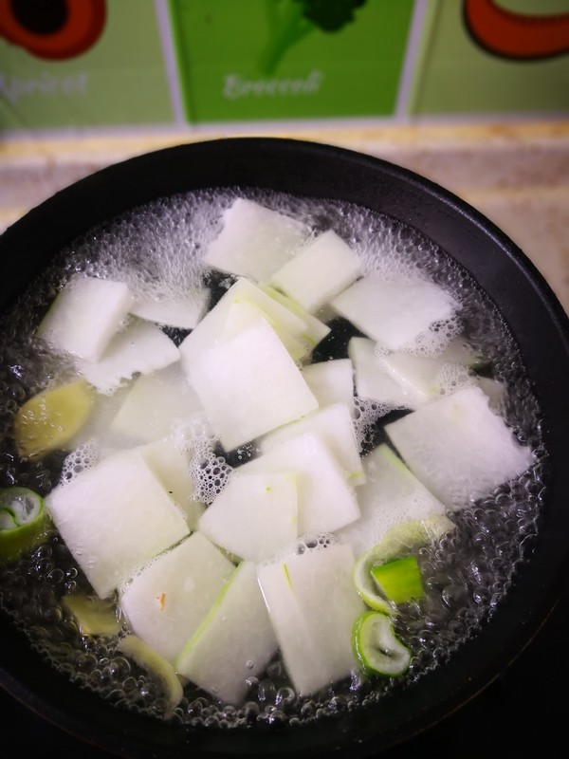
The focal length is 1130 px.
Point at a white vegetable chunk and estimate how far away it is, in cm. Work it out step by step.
Position in the image: (313, 614)
Endpoints: (309, 549), (317, 692)
Size in pixels = sqrt((317 - 309)^2 + (692 - 549)^2) = 143 px
Physical size ≈ 4.7 cm
Distance = focal length * physical size / size in pixels = 1130 * 4.7 / 143 = 37.1 cm
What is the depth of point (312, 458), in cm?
39.1
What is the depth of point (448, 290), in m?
0.44
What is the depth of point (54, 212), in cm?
41.8
